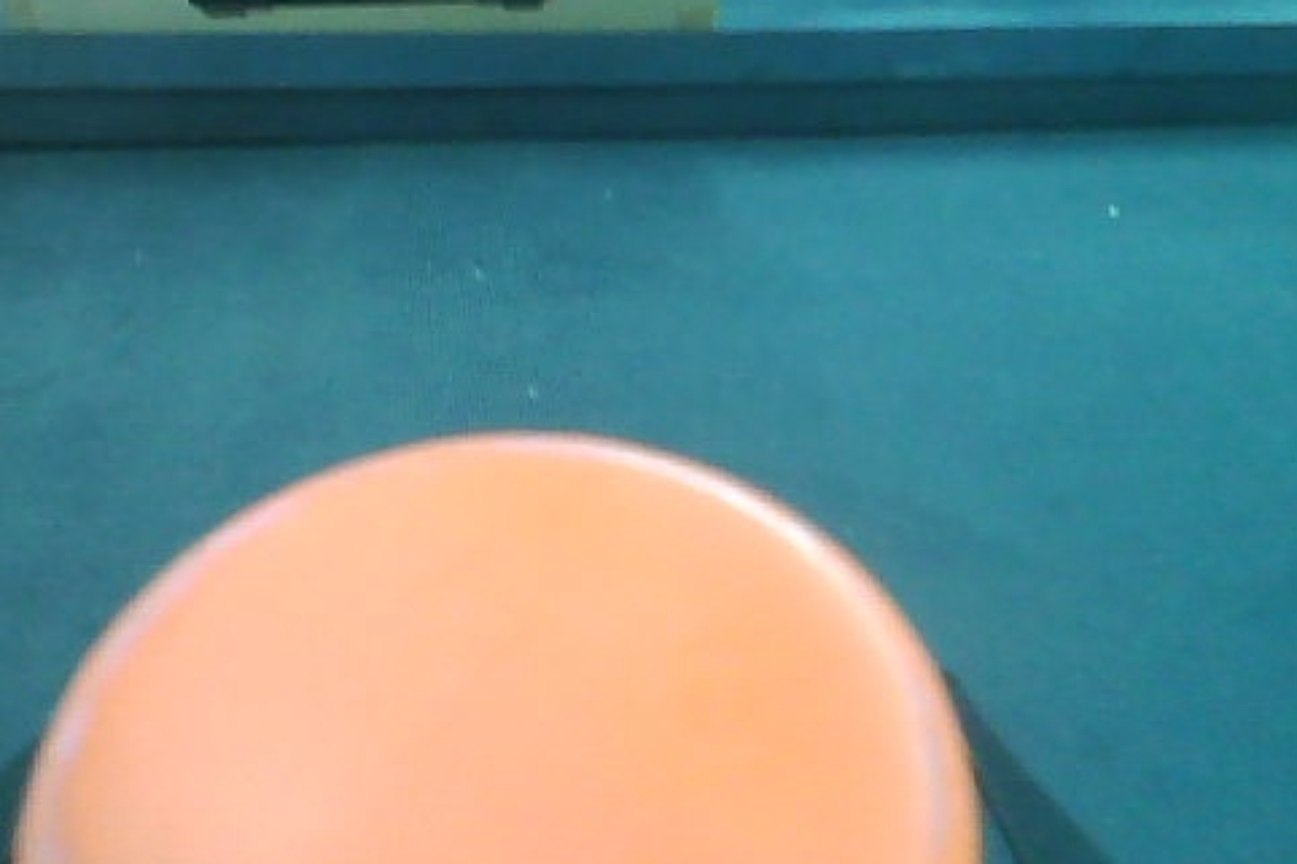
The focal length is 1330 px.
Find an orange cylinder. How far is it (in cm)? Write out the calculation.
Location: (517, 763)
Edges: (39, 760), (964, 760)
Size in pixels = 964 - 39 = 925 px
True size ≈ 6.4 cm
Depth = focal length × true size / size in pixels = 1330 × 6.4 / 925 = 9.2 cm
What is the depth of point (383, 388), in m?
0.666
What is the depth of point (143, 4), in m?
0.836
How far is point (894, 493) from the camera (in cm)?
60.9
